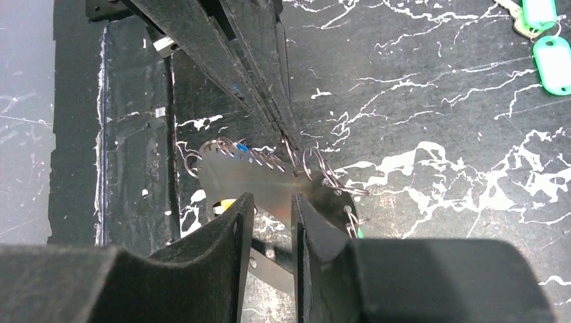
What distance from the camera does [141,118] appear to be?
0.889 ft

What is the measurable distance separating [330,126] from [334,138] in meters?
0.011

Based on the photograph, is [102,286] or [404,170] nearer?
[102,286]

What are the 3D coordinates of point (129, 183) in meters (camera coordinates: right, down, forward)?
(-0.140, 0.017, 0.260)

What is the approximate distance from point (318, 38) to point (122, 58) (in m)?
0.194

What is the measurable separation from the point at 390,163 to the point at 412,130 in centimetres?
3.1

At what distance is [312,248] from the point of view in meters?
0.077

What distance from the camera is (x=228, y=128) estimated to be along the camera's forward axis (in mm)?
252

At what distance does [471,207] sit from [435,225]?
0.091 feet

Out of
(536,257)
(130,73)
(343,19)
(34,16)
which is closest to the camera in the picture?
(536,257)

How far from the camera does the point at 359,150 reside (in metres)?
0.229

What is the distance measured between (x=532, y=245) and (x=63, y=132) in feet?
1.314

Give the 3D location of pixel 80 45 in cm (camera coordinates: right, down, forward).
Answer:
(-21.3, -12.3, 29.9)

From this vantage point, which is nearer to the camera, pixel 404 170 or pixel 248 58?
pixel 248 58

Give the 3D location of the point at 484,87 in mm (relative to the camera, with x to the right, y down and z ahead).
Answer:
(153, -60, 223)

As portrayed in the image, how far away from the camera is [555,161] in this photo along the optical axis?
204 millimetres

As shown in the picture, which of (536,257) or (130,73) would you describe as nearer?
(536,257)

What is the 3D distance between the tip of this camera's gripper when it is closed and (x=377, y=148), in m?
0.115

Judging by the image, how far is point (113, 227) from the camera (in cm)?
25.3

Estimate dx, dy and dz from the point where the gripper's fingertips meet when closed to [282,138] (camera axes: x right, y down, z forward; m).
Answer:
(0.006, -0.031, 0.002)

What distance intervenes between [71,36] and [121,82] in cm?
8.7

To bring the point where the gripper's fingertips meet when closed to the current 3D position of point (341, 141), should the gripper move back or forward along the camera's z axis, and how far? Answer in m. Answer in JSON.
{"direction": "forward", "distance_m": 0.084}

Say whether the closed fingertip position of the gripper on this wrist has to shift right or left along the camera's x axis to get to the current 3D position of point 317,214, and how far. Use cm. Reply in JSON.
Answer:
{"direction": "right", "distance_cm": 1.9}

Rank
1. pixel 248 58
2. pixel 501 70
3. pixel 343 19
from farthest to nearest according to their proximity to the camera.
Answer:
1. pixel 343 19
2. pixel 501 70
3. pixel 248 58

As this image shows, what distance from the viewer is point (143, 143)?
0.265m

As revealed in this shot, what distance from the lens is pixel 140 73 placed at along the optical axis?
0.281 metres

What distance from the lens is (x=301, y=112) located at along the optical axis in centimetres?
24.3
